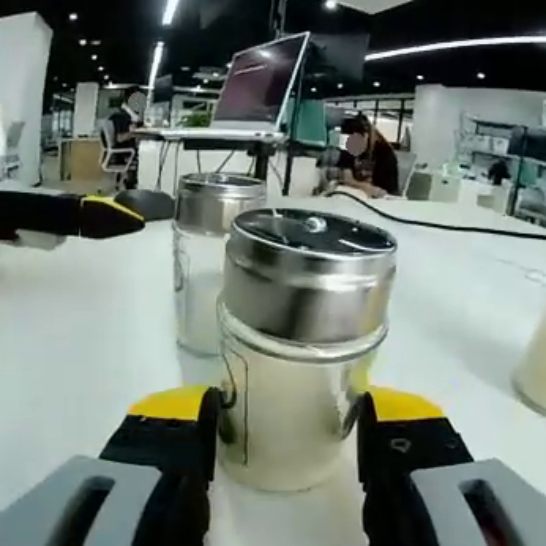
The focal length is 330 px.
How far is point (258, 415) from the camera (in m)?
0.080
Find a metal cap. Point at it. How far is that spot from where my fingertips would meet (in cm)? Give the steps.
Where the fingertips would meet: pixel (314, 374), depth ≈ 12.8 cm
Metal cap: pixel (310, 275), depth ≈ 7.1 cm
Forward = object depth - fingertip depth = 7.1 - 12.8 = -5.7 cm
Right of the fingertips ≈ -0.6 cm
Down from the fingertips ≈ -4.8 cm
Total distance = √(forward² + right² + down²) = √((-5.7)² + (-0.6)² + (-4.8)²) = 7.5 cm
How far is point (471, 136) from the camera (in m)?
4.927
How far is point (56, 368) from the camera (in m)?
0.130
